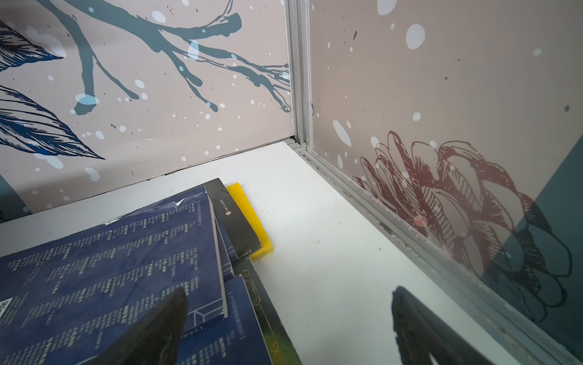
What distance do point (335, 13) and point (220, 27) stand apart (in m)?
0.216

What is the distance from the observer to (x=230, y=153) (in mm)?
508

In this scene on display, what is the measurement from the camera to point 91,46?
13.14 inches

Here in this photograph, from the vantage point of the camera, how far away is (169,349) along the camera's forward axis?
0.082 m

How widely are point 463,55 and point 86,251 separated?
39.4 centimetres

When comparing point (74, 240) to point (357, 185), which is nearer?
point (74, 240)

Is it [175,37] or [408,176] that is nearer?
[408,176]

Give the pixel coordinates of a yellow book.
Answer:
(249, 214)

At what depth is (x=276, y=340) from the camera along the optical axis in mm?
150

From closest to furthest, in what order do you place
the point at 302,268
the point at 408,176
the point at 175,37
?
the point at 302,268
the point at 408,176
the point at 175,37

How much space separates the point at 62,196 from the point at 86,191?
37mm

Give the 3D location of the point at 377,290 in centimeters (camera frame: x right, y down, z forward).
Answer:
(8.9, 10.4, 20.8)

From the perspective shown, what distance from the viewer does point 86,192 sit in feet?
1.351

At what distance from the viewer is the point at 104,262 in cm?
17.6

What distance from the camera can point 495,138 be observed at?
194 millimetres

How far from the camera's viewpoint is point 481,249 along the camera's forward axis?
0.239 m

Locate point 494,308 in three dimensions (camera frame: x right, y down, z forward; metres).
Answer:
(0.218, 0.127, 0.217)

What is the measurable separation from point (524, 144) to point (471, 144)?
40 millimetres
